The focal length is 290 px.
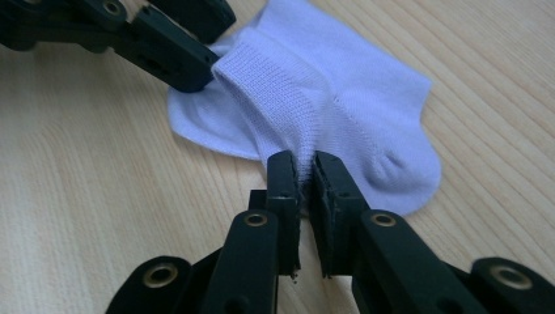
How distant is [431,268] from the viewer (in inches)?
2.07

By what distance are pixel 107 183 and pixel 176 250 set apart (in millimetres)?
42

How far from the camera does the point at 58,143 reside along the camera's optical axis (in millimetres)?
127

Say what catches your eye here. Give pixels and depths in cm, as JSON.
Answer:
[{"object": "sock", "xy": [314, 104], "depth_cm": 9.1}]

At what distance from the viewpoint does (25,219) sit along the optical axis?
0.112 metres

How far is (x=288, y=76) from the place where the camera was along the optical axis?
0.092m

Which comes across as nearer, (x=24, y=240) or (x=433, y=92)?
(x=24, y=240)

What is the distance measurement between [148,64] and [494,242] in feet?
0.496

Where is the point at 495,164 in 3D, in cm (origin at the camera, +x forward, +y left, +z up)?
(12.0, -9.3, -0.3)

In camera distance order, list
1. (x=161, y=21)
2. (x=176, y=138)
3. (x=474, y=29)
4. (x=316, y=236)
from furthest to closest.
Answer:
1. (x=474, y=29)
2. (x=176, y=138)
3. (x=161, y=21)
4. (x=316, y=236)

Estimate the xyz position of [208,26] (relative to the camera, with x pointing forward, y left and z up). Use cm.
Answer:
(13.9, 3.3, 6.4)

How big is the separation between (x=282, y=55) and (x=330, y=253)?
0.208ft

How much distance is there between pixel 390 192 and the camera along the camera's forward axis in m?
0.093

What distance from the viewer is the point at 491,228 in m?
0.108

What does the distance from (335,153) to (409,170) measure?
0.077ft

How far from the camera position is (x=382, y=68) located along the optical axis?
4.16 inches

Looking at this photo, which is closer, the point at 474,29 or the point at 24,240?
the point at 24,240

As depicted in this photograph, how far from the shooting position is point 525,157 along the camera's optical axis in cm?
12.1
